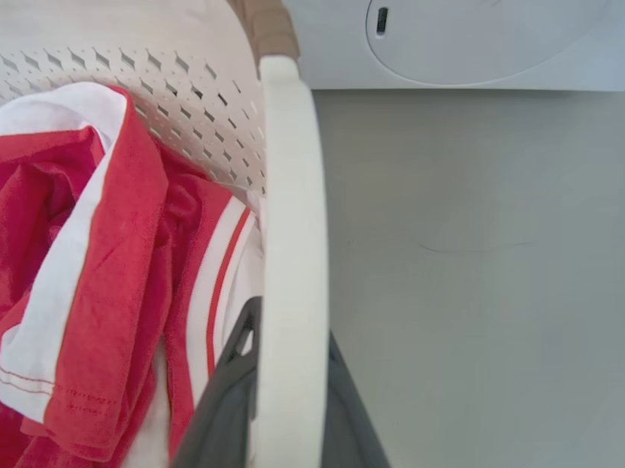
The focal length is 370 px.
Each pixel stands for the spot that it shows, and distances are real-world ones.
As the crow flies, point column 510, row 55 to point column 359, row 294 is 16.4 centimeters.
Of point column 359, row 294 and point column 15, row 227, the one farther from the camera is point column 359, row 294.
Going straight from point column 103, row 204 to point column 603, row 284 covers 28.0 centimeters.
The distance between the lens and point column 103, row 204 is 14.4 centimeters.
Point column 549, row 95 lies at roughly 25.6 centimeters from the camera.
